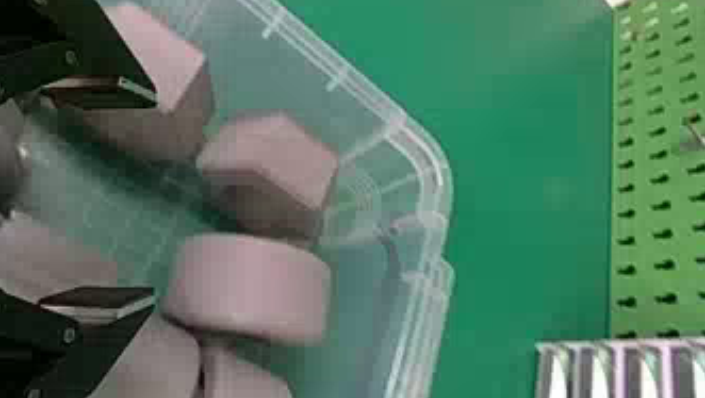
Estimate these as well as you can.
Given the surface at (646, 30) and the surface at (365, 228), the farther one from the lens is the surface at (646, 30).
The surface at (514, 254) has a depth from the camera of 56 centimetres.
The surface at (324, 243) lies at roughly 37 centimetres from the camera.
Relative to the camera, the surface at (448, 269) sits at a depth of 28 centimetres.
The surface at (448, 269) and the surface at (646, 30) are 89 centimetres apart.
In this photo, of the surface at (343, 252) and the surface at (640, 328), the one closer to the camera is the surface at (343, 252).
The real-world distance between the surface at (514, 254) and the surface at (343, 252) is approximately 30 centimetres.
